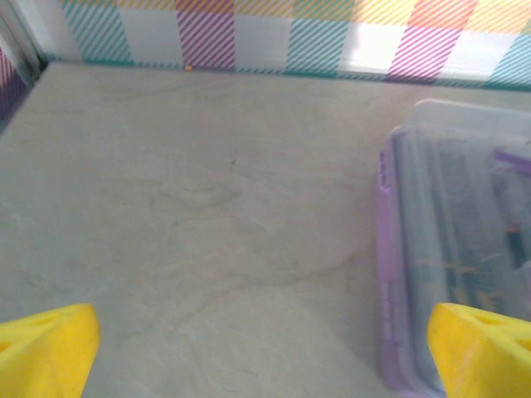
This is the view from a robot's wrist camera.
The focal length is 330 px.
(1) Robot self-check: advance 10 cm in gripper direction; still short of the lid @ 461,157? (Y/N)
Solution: Y.
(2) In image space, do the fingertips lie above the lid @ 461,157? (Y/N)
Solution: N.
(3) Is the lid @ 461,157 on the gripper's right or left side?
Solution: right
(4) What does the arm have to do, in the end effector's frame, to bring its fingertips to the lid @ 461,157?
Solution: 21.5 cm right, 3.8 cm down, 26.3 cm forward.
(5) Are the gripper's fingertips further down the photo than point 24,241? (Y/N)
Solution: Y.
